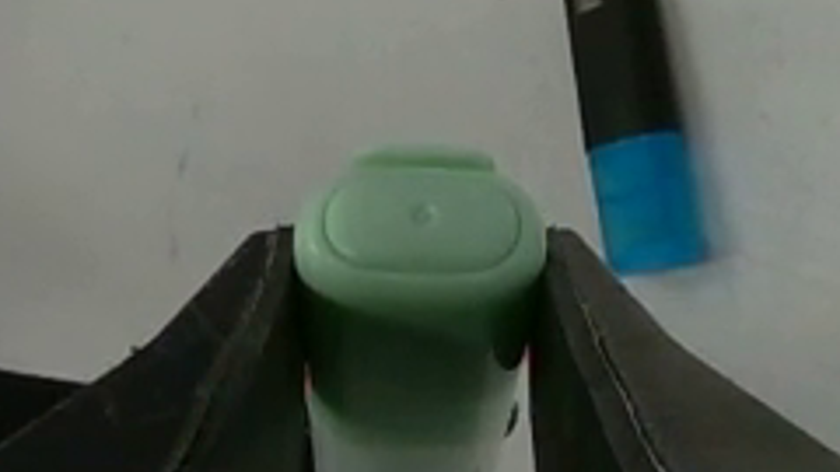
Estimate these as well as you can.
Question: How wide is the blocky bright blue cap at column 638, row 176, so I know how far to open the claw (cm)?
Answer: Looks like 2.4 centimeters.

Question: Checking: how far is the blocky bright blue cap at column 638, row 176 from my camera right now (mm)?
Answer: Close to 335 millimeters.

